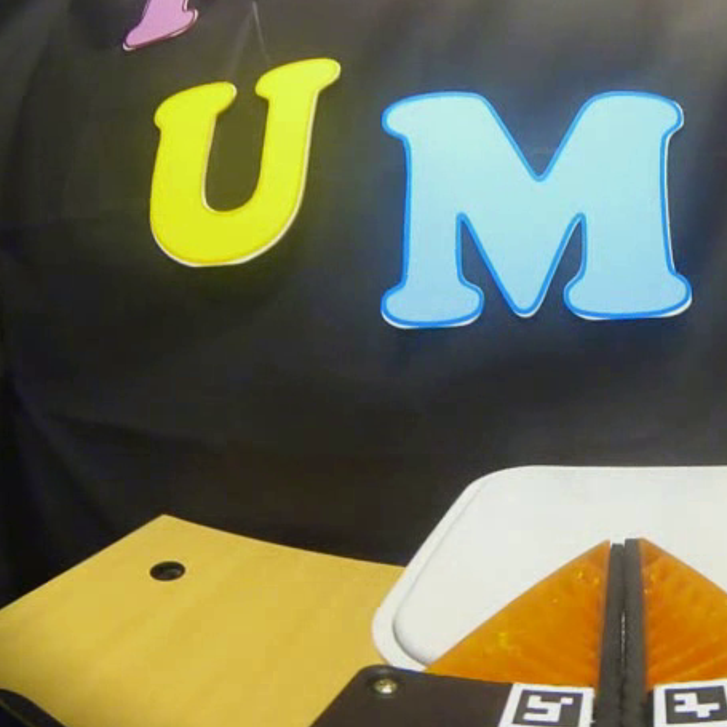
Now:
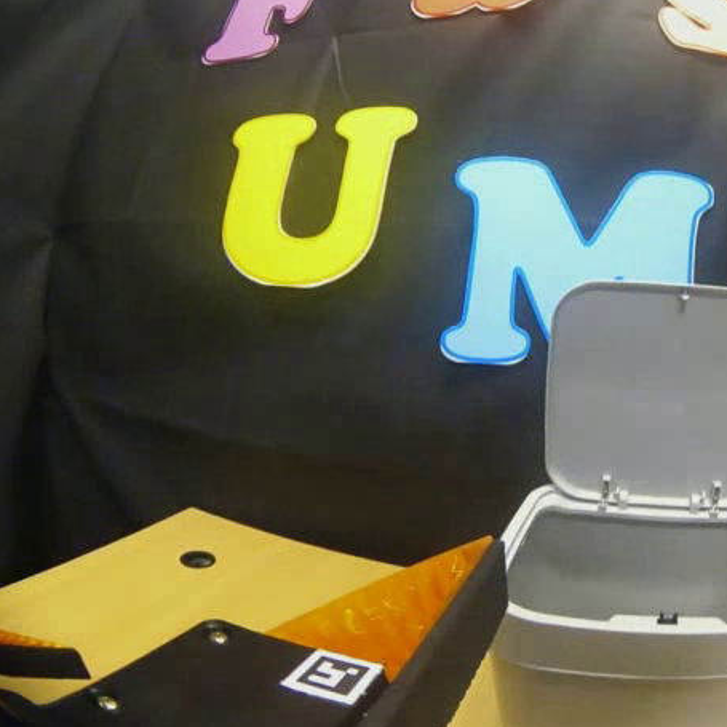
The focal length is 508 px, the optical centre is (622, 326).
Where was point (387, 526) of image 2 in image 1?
[356, 519]
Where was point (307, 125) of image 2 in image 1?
[227, 92]
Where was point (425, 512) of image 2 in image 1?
[392, 500]
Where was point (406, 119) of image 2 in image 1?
[329, 69]
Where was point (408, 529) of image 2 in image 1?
[377, 520]
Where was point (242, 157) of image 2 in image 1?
[163, 136]
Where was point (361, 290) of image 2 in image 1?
[295, 259]
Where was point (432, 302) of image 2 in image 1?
[370, 264]
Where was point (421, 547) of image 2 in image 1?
[394, 539]
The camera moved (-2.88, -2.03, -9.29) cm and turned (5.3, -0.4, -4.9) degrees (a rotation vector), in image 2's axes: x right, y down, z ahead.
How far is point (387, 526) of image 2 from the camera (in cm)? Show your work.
In image 1: (356, 519)
Lens distortion: too large to triangulate
Depth ~ 60.7 cm
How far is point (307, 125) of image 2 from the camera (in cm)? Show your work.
In image 1: (227, 92)
Lens distortion: too large to triangulate
Depth ~ 56.0 cm
